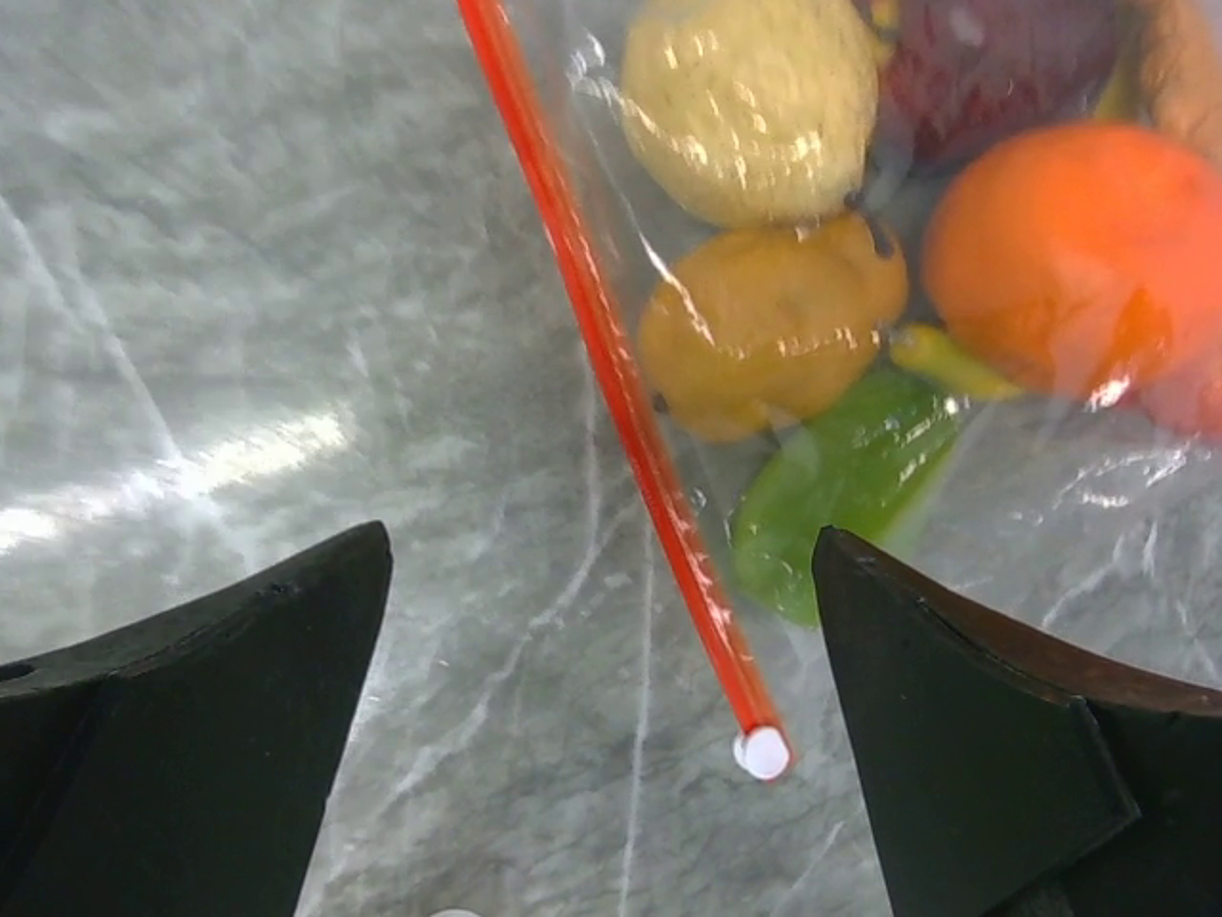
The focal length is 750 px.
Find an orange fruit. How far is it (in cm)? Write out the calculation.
Position in the image: (1072, 268)
Endpoints: (1072, 125), (1072, 396)
Apparent span = 396 - 125 = 271 px
Physical span ≈ 7.6 cm
Depth = focal length * physical span / apparent span = 750 * 7.6 / 271 = 21.0 cm
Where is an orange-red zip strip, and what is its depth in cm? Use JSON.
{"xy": [579, 256], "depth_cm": 21.4}
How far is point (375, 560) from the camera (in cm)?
14.6
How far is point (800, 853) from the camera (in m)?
0.287
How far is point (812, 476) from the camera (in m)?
0.228
